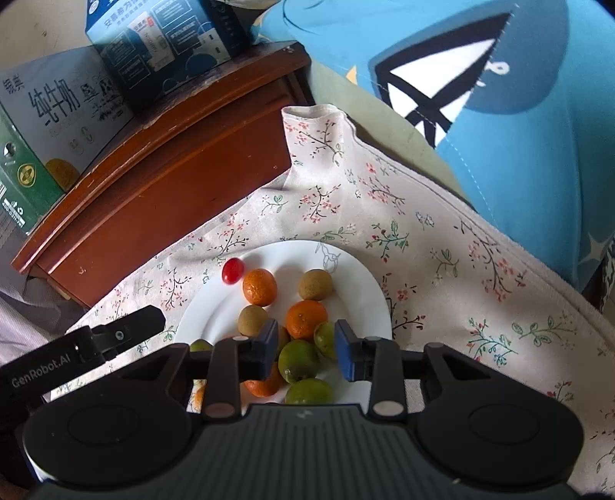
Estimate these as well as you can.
Say the depth of the floral cloth @ (442, 246). (in meters) No need to be exact.

0.19 m

From the spot at (441, 146), how far is the spot at (291, 448) (meters)? No need to be exact.

0.15 m

Locate a green fruit with one point.

(298, 360)

distance from camera to the spot at (123, 219) (meters)? No need to be exact.

0.31 m

